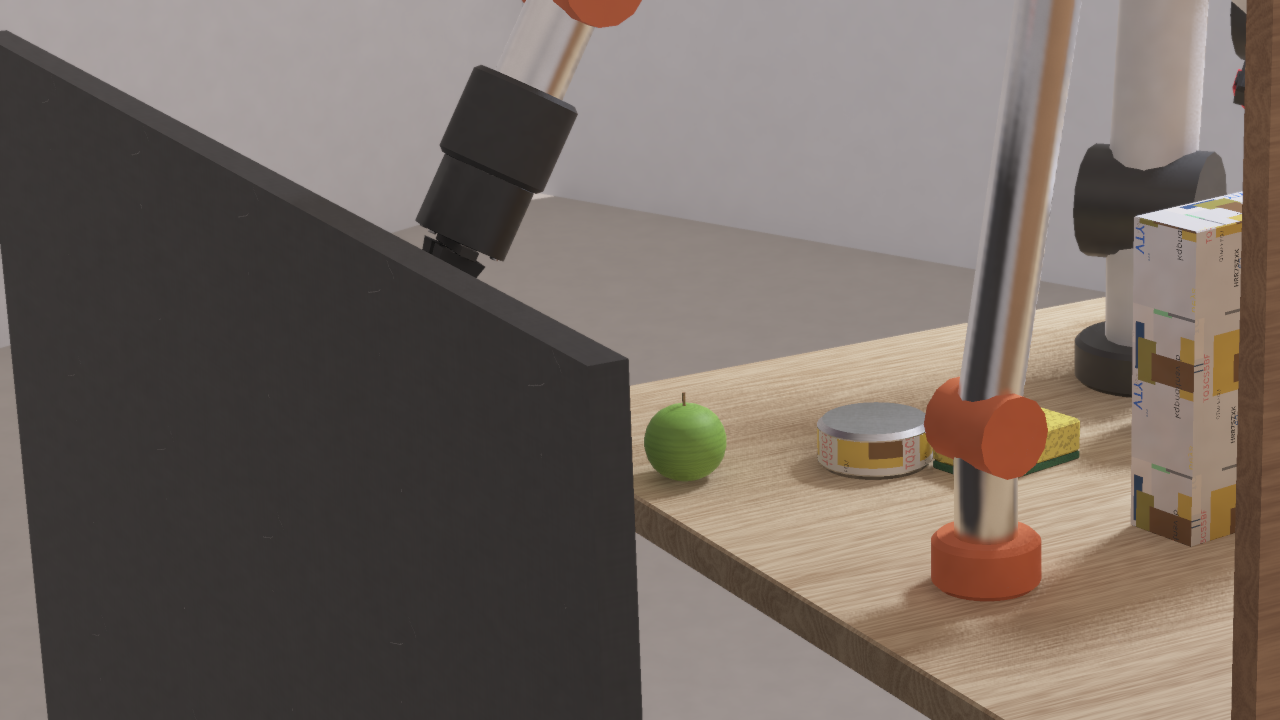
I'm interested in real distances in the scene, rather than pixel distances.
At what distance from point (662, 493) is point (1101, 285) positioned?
4072mm

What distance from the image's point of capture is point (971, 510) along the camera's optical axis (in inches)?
77.44

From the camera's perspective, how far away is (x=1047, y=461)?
2.22 meters

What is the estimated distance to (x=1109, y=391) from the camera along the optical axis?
7.802 ft

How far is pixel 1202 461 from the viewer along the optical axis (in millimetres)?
2039

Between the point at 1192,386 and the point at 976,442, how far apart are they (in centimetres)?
17.8

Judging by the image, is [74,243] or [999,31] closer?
[74,243]

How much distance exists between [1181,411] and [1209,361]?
0.04 metres

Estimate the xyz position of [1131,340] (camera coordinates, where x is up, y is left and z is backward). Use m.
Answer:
(0.015, -0.387, -2.383)

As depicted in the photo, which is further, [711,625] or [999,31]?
[999,31]

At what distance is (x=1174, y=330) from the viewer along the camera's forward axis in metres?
2.02

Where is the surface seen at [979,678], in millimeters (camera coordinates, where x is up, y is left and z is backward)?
(-194, -207, -1849)

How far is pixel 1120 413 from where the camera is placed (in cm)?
233.7

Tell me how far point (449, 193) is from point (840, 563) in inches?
19.36

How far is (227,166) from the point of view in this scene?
171.3cm

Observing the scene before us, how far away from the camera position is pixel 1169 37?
232.8cm

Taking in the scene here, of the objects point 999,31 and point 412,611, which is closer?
point 412,611
